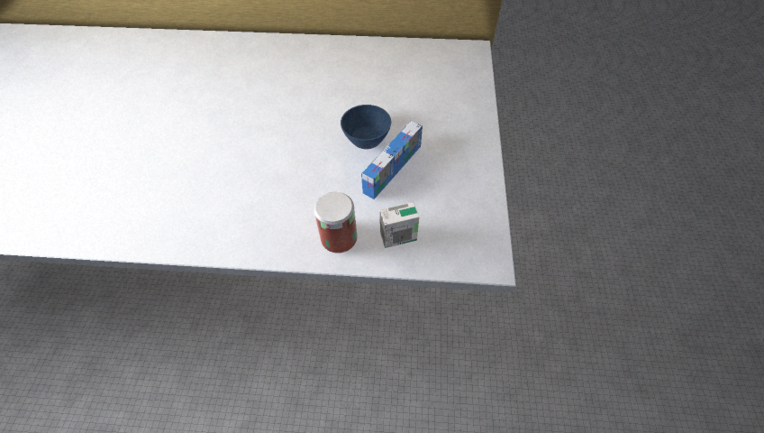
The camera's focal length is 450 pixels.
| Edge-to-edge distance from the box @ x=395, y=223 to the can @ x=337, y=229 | 4.7 cm |
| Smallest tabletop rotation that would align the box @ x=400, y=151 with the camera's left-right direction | 55 degrees |
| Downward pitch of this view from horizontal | 55 degrees |
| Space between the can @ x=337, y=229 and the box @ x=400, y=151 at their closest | 8.2 cm |
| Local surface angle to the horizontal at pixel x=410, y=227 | 90 degrees |
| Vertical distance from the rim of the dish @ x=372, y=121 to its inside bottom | 4.9 cm |
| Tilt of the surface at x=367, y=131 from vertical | 89 degrees |
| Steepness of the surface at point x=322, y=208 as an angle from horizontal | 0 degrees |
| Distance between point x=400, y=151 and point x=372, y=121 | 16.3 cm |
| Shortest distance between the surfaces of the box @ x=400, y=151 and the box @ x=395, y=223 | 8.7 cm |
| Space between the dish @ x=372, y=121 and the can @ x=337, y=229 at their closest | 19.0 cm |
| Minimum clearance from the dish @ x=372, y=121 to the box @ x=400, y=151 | 3.3 cm |
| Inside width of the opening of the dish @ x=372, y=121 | 11.1 cm |
